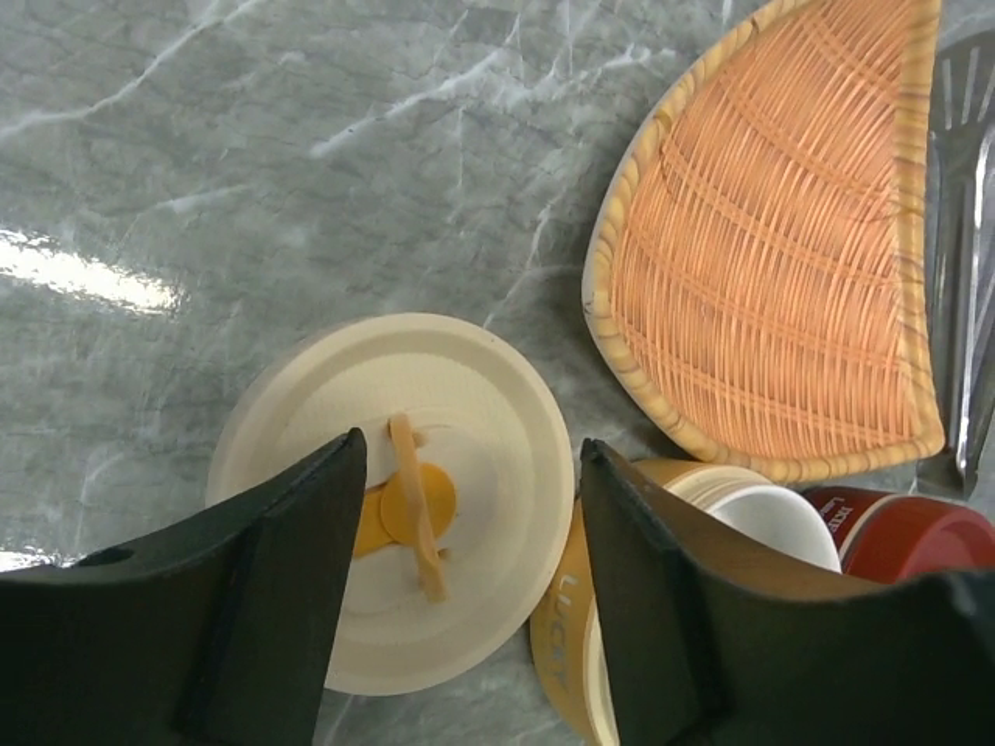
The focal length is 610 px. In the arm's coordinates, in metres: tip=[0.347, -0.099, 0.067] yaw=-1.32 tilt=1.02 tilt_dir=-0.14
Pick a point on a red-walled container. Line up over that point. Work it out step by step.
Red-walled container: at (893, 536)
Where the gripper would land: (410, 438)
Offset right in the picture ≈ 0.202 m
Offset up in the picture ≈ -0.045 m
Picture right, in the arm's axes = (cos(yaw), sin(yaw)) = (cos(-1.32), sin(-1.32)) = (0.248, -0.969)
Picture up, in the arm's axes = (-sin(yaw), cos(yaw)) = (0.969, 0.248)
Move = offset right × picture right + offset up × picture up = 0.202 × (0.248, -0.969) + (-0.045) × (0.969, 0.248) = (0.006, -0.207) m
Target = tip + move = (0.347, -0.099) + (0.006, -0.207) = (0.353, -0.306) m
Length of the move = √(0.006² + (-0.207)²) = 0.207 m
Lined up before the move (within 0.02 m)? 0.207 ≥ 0.02, so no
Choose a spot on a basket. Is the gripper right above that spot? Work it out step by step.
Basket: at (754, 299)
Where the gripper would land: (410, 438)
Offset right in the picture ≈ 0.173 m
Offset up in the picture ≈ 0.058 m
Picture right, in the arm's axes = (cos(yaw), sin(yaw)) = (cos(-1.32), sin(-1.32)) = (0.248, -0.969)
Picture up, in the arm's axes = (-sin(yaw), cos(yaw)) = (0.969, 0.248)
Move = offset right × picture right + offset up × picture up = 0.173 × (0.248, -0.969) + 0.058 × (0.969, 0.248) = (0.099, -0.153) m
Target = tip + move = (0.347, -0.099) + (0.099, -0.153) = (0.446, -0.252) m
Length of the move = √(0.099² + (-0.153)²) = 0.182 m
Lined up (within 0.02 m)? 0.182 ≥ 0.02, so no
